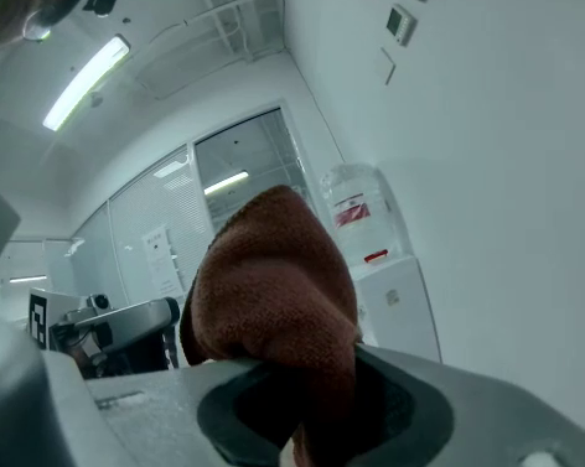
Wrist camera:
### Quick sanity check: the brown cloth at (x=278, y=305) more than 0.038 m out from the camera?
yes

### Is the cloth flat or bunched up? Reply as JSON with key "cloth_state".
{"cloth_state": "bunched up"}

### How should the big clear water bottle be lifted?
Grip it firmly with both hands and keep it steady, as it may be heavy.

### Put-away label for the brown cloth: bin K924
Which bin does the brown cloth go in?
Bin K924

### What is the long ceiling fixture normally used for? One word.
Lighting

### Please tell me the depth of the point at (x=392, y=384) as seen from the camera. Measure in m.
0.054 m

